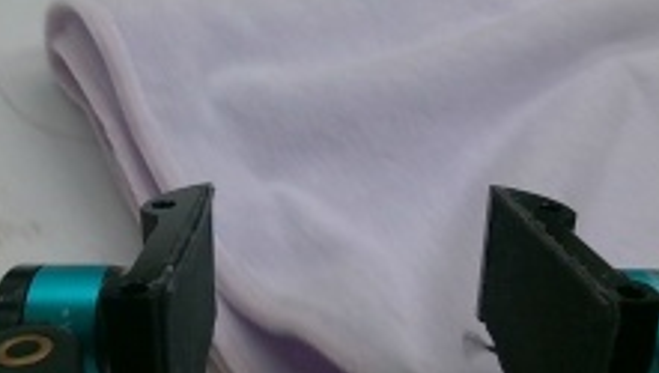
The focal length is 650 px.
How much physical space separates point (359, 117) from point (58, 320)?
0.13m

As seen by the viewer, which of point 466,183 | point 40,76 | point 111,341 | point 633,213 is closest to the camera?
point 111,341

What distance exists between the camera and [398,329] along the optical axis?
0.523 ft

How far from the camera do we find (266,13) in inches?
7.93

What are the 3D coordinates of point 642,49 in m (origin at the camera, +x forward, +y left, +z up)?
(0.299, -0.139, 0.061)

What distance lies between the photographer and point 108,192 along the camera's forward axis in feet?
0.53

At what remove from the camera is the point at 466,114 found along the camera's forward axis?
0.22 m

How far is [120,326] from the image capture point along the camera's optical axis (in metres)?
0.07

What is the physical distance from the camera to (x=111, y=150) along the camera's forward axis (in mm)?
162

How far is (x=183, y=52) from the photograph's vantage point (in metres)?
0.18

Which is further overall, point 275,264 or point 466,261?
point 466,261

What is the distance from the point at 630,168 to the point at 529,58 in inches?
2.12

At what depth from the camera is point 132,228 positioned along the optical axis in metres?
0.16

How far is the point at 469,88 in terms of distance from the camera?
224 mm

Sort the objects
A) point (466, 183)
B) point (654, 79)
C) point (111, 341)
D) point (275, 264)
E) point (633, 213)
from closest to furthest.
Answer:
point (111, 341) → point (275, 264) → point (466, 183) → point (633, 213) → point (654, 79)

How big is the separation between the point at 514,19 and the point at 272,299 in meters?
0.17

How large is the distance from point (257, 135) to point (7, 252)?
70 mm

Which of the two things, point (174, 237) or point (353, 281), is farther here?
point (353, 281)

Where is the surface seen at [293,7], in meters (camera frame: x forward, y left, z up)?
(0.210, 0.012, 0.057)

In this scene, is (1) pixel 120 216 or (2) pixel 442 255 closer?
(1) pixel 120 216

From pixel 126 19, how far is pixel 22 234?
63mm

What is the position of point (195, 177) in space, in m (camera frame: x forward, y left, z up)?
(0.162, 0.034, 0.002)
